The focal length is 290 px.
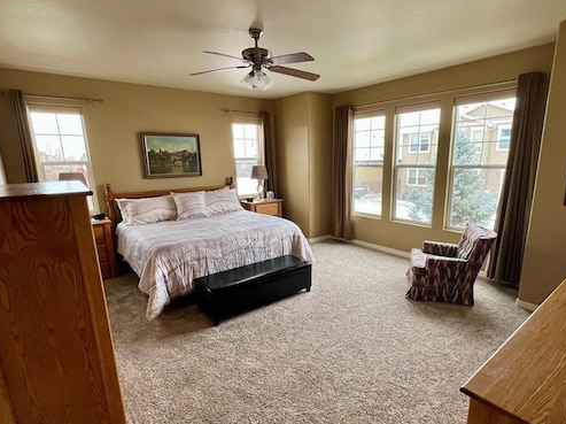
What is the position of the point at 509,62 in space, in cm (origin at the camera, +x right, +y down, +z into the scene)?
(252, -165, 305)

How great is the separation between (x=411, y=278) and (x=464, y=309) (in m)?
0.56

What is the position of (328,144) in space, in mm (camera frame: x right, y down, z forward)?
(861, -1231, 5251)

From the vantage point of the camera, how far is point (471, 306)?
2.86 m

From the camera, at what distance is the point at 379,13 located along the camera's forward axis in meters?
2.21

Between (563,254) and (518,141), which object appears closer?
(563,254)

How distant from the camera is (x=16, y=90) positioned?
12.0 ft

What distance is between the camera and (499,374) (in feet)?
2.86

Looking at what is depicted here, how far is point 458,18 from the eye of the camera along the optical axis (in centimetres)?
228

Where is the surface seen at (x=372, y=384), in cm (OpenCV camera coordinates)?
(62, 117, 195)

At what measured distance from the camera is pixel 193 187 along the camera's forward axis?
5032mm

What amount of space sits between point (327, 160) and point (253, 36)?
3.05m

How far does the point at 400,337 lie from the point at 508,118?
2781mm

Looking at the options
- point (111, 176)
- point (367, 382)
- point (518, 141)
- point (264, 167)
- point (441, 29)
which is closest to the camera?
point (367, 382)

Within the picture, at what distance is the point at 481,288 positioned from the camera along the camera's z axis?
325cm

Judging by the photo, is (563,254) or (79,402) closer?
(79,402)

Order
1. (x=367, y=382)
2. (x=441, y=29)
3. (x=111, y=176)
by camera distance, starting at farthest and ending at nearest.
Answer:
(x=111, y=176), (x=441, y=29), (x=367, y=382)

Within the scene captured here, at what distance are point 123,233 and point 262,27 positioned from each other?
2.94 meters

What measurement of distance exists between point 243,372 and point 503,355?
171 centimetres

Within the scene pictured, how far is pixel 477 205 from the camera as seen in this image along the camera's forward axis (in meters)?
3.58

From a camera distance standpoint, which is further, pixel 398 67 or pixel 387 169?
pixel 387 169

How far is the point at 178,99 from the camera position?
4.73 metres

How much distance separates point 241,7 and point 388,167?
3154 millimetres
